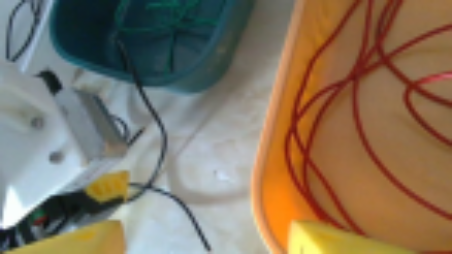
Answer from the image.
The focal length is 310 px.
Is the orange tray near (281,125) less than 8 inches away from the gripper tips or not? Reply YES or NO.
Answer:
YES
